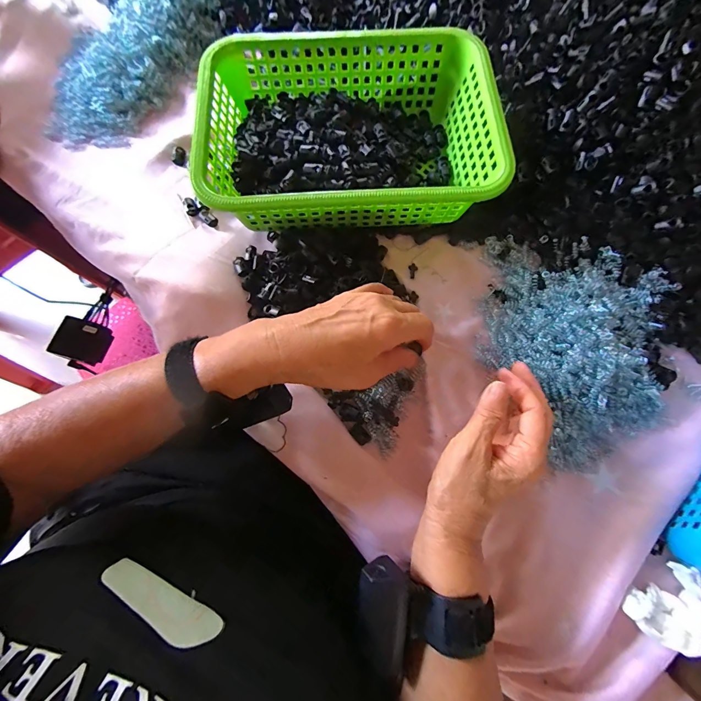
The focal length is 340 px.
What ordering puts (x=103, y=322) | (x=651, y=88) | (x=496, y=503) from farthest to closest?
(x=103, y=322) > (x=651, y=88) > (x=496, y=503)

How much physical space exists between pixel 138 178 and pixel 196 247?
0.126m

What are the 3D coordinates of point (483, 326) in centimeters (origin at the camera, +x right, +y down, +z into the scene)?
(14.1, -2.6, 35.7)

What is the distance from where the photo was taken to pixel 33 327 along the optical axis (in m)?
1.037

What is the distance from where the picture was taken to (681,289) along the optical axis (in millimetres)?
344

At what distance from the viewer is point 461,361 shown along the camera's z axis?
0.349 m

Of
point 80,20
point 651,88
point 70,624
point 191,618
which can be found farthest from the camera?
point 80,20

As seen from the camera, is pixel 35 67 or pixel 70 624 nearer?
pixel 70 624

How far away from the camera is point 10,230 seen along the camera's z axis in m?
0.558

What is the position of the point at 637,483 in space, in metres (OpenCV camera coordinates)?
(0.266, 0.123, 0.312)

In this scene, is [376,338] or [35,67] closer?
[376,338]

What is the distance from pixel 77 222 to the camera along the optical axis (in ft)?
1.259

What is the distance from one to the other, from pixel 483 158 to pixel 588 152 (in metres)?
0.109

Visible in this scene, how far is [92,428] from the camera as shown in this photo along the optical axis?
8.88 inches

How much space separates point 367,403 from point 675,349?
0.332 m

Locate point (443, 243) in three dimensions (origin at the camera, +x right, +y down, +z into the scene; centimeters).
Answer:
(10.7, -12.4, 39.0)

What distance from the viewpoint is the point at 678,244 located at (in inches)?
13.45

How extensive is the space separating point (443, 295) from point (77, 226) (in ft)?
1.399

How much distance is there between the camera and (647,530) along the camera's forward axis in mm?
298

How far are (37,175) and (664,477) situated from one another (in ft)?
2.448

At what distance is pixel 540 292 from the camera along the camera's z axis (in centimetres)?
35.1

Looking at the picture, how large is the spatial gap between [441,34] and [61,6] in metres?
0.553

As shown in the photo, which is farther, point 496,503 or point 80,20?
point 80,20
